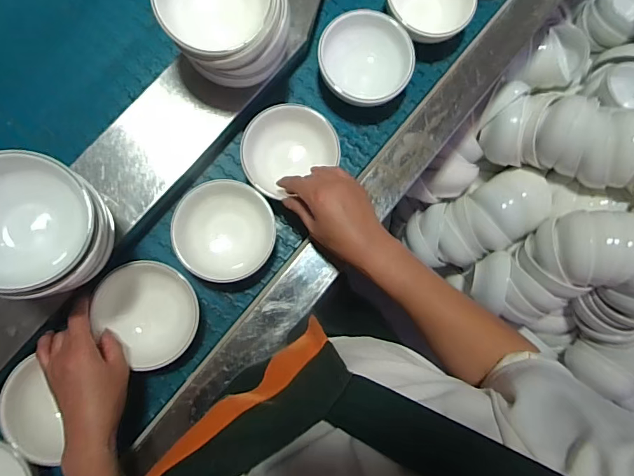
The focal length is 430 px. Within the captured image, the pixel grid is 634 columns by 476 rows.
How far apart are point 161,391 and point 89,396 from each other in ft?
0.36

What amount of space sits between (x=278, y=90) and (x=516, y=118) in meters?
0.39

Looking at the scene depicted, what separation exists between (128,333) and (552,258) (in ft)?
1.97

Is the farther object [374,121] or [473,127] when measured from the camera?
[473,127]

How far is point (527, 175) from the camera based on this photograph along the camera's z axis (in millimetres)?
731

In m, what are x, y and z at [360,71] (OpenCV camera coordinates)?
(0.056, -0.213, 0.550)

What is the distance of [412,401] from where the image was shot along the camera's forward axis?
0.25 metres

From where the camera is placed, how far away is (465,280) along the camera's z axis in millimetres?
836

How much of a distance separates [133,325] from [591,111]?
2.269 feet

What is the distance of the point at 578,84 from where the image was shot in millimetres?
891

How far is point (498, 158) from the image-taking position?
0.73m

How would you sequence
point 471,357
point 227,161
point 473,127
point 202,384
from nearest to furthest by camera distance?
point 471,357
point 202,384
point 227,161
point 473,127

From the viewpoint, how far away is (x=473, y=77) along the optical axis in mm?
534

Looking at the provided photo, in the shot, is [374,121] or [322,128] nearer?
[322,128]

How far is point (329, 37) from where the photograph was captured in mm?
527

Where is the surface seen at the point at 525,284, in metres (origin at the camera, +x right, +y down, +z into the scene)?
(0.332, 0.075, 0.693)

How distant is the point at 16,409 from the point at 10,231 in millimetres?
196

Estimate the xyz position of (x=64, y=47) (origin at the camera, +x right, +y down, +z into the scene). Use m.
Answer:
(-0.316, -0.238, 0.526)

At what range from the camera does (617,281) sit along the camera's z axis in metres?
0.64

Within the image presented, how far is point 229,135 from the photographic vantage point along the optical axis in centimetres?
52.1

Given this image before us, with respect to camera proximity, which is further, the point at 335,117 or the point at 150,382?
the point at 335,117

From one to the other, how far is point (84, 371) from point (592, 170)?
714mm

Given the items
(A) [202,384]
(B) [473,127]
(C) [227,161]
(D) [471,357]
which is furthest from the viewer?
(B) [473,127]
